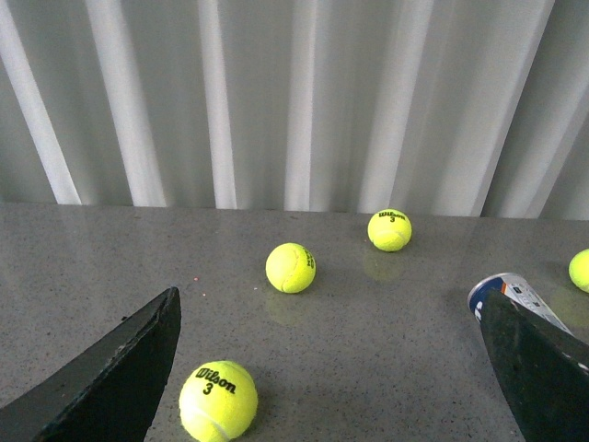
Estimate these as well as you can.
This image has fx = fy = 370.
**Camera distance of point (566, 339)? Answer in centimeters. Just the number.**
7.8

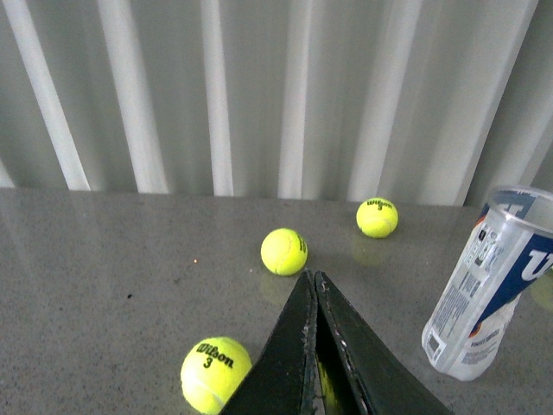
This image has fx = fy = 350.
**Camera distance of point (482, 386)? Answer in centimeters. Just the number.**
37.6

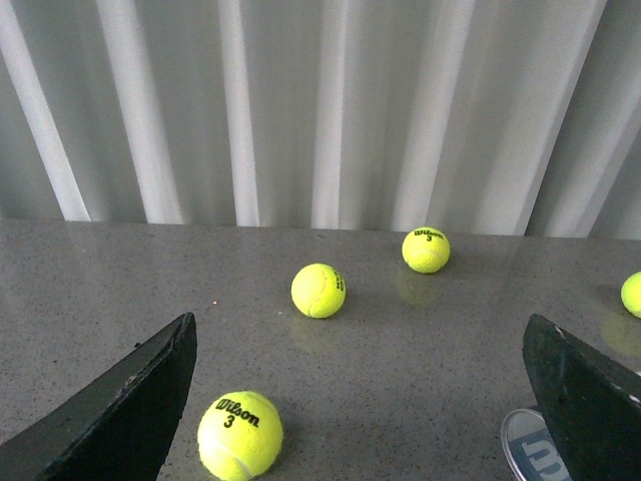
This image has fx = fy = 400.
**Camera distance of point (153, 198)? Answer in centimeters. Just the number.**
68.3

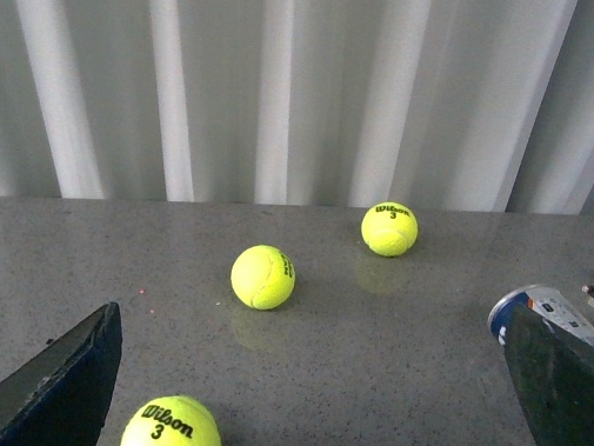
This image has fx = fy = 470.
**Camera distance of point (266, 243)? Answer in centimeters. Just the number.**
62.0

